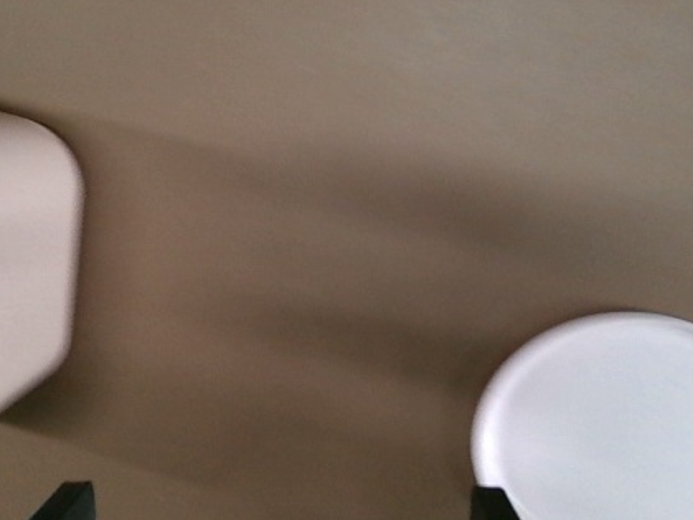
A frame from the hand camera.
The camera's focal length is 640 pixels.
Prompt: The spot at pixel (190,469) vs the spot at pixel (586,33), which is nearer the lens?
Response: spot at pixel (586,33)

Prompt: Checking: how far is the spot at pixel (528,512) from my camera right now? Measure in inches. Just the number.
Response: 17.0

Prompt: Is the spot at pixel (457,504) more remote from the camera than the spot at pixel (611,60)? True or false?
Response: true

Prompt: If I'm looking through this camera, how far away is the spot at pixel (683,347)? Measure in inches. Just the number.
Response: 15.2

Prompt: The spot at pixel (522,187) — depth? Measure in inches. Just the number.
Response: 15.3

